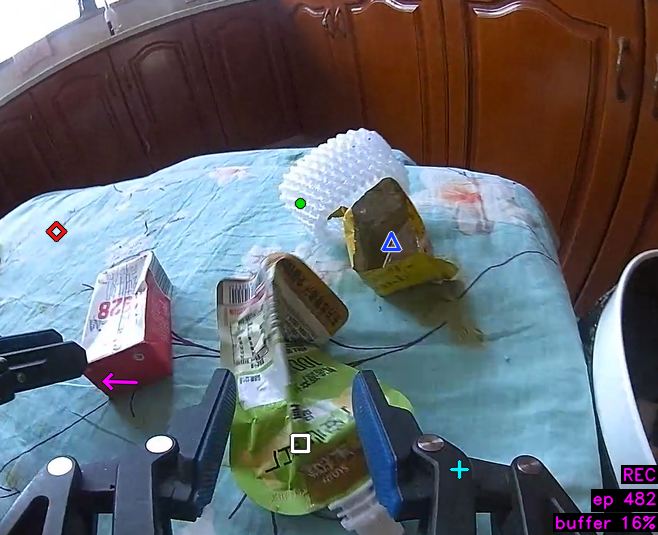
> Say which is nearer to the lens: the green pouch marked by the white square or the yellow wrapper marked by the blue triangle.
The green pouch
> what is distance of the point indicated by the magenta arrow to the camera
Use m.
~0.144 metres
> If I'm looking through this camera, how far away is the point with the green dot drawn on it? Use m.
~0.204 metres
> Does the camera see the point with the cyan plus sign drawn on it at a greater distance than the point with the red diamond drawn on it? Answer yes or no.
No
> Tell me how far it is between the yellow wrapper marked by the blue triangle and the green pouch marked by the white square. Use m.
~0.100 metres
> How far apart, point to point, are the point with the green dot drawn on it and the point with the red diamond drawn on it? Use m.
~0.323 metres
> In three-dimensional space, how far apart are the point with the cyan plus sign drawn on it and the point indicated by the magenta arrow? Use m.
~0.167 metres
